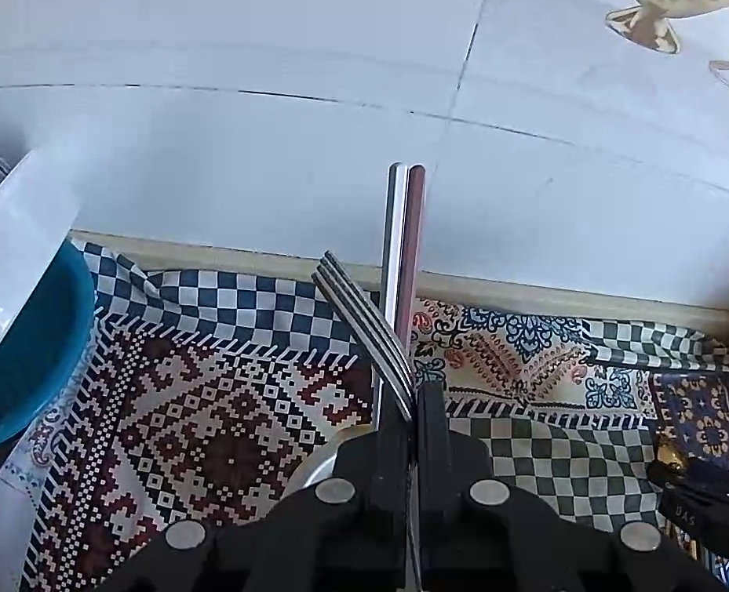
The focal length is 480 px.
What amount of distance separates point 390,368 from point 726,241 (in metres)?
0.36

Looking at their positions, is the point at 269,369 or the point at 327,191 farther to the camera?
the point at 269,369

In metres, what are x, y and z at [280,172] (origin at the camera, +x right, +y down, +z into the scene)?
(-0.055, -0.079, 0.301)

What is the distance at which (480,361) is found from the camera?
0.35 m

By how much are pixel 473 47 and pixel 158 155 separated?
0.21 metres

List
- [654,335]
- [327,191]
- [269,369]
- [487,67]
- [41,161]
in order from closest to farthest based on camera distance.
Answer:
[41,161]
[487,67]
[327,191]
[269,369]
[654,335]

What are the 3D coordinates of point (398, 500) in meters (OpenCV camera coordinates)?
(0.005, 0.036, 0.080)

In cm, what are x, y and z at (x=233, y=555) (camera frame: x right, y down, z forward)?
(-2.3, 4.3, 7.0)

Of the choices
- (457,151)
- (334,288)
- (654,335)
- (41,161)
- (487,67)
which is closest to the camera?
(334,288)

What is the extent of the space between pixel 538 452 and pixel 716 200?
237 millimetres

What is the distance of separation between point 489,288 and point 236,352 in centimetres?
19.6

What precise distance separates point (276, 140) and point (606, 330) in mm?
300

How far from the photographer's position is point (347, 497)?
0.263 feet

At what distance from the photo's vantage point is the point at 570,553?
0.06m

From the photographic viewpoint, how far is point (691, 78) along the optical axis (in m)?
0.23

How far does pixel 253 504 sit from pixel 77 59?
293mm

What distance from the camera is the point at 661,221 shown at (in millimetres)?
314

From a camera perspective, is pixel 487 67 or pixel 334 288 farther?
pixel 487 67

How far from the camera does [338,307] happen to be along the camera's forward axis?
5.42 inches

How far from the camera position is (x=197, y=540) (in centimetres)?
6.9

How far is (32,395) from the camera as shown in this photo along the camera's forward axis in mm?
233

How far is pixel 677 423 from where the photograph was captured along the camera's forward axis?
343 mm

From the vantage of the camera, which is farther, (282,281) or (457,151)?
(282,281)
